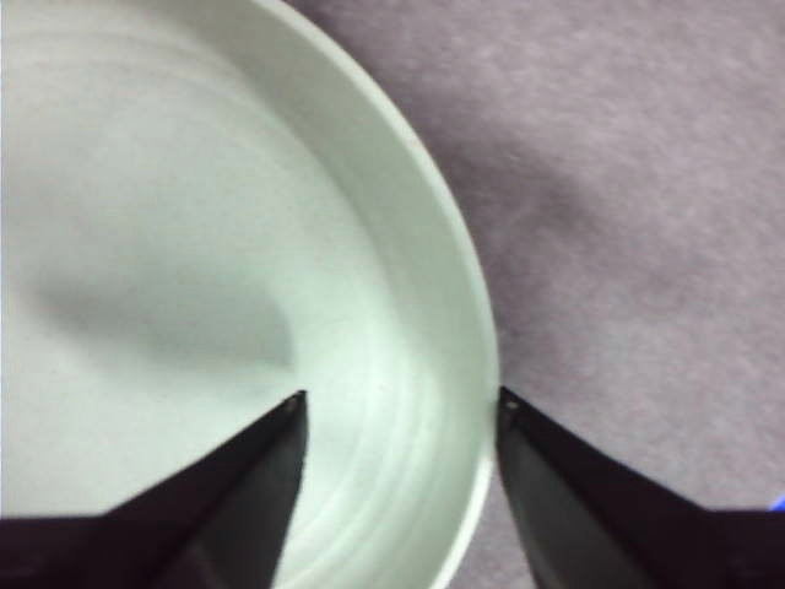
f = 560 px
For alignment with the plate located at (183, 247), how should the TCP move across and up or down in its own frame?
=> left by 5.8 centimetres / up by 3.2 centimetres
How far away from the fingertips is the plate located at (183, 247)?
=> roughly 7.2 centimetres
